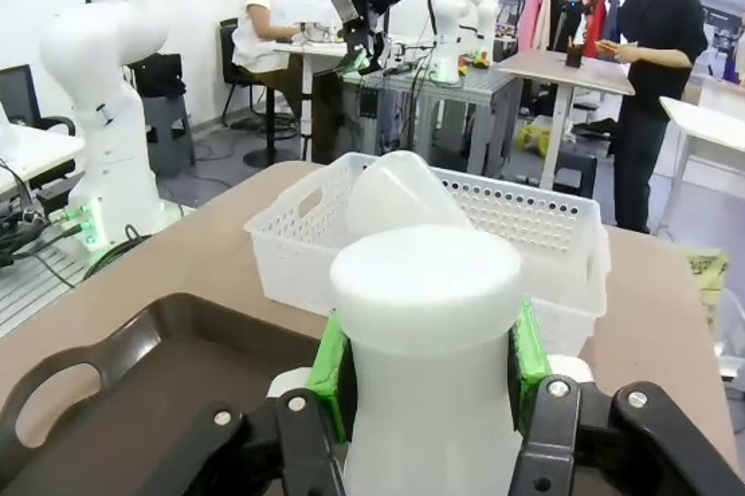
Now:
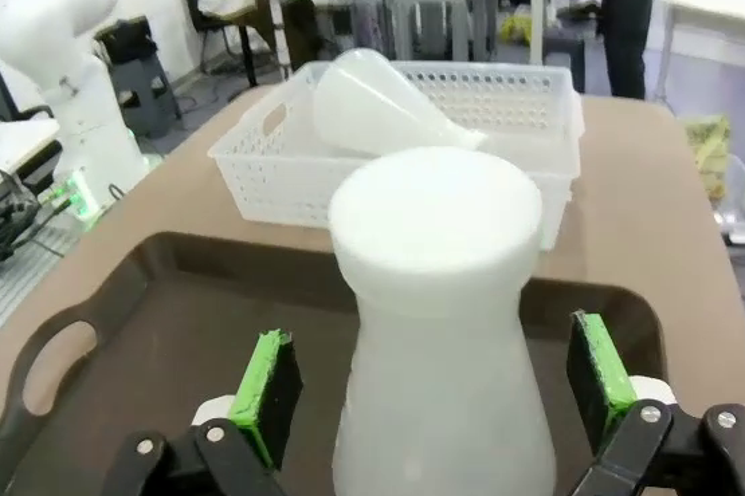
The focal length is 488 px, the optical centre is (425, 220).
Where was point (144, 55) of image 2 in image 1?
[171, 95]
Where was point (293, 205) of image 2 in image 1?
[319, 294]
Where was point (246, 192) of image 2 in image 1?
[274, 271]
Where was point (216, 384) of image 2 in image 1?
hidden
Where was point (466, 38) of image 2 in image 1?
[484, 141]
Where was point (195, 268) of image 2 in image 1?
[211, 336]
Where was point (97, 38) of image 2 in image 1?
[130, 65]
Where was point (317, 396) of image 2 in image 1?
hidden
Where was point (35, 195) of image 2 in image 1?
[45, 210]
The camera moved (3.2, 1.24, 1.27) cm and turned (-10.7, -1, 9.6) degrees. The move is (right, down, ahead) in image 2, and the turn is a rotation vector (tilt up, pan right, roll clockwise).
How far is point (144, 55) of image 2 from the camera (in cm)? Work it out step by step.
Match in image 1: (171, 95)
Lens distortion: too large to triangulate
Depth ≈ 238.0 cm
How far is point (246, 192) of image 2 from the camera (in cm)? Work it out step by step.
Match in image 1: (274, 271)
Lens distortion: too large to triangulate
Depth ≈ 38.6 cm
